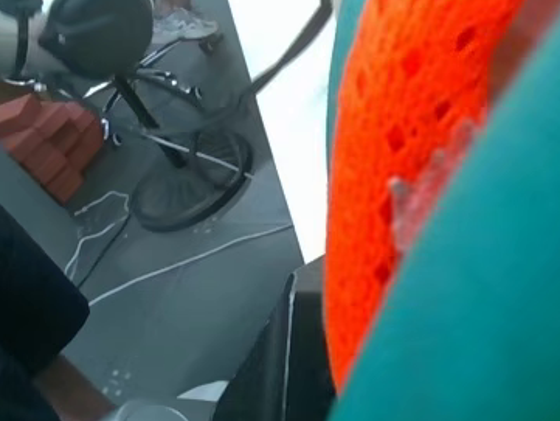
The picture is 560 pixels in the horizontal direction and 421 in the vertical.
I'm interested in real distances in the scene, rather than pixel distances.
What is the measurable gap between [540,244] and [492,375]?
0.47 inches

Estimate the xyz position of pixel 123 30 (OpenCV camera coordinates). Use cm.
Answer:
(-8.6, -10.0, 34.9)

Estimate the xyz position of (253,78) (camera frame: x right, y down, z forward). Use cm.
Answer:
(-1.9, -10.0, 47.0)

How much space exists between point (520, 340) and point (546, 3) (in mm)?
29

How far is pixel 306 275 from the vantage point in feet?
0.27

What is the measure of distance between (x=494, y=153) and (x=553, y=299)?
0.044 feet

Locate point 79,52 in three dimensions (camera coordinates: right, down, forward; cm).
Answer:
(-10.8, -8.6, 34.5)

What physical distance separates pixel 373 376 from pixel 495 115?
0.03 meters

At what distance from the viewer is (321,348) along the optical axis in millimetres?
71

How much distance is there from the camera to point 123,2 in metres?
0.34

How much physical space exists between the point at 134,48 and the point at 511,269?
1.107 ft

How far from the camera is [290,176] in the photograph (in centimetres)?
35.9

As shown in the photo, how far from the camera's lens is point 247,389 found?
7.0cm

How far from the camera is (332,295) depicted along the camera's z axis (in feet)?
0.22

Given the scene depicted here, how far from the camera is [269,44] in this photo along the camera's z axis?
50.1 cm

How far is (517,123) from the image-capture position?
0.05 meters

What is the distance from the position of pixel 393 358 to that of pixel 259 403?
1.9cm

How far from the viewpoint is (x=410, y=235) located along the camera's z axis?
63mm
